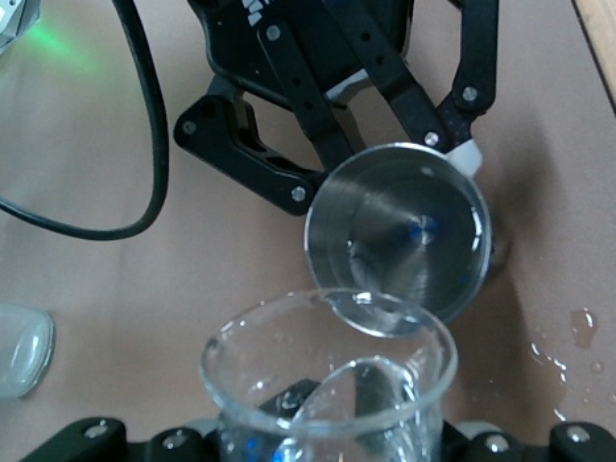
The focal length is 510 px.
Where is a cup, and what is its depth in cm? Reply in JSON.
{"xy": [326, 380], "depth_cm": 13.1}
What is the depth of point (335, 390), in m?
0.128
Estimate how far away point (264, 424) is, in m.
0.099
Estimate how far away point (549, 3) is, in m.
0.266
